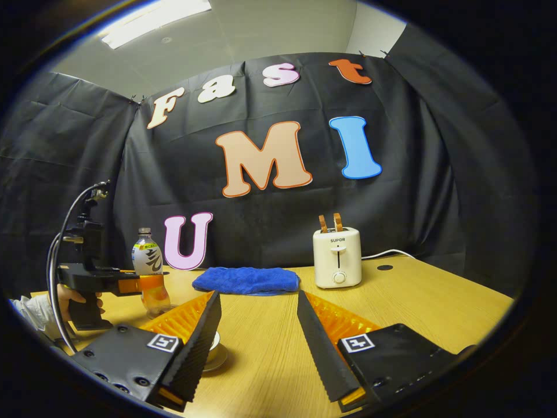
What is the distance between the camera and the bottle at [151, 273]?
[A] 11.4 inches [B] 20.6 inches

A

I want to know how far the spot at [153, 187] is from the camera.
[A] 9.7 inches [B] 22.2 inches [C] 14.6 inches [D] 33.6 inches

D

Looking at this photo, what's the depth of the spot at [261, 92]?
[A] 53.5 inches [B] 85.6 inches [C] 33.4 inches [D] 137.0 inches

C

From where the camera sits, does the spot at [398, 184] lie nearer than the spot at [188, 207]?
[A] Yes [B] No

A

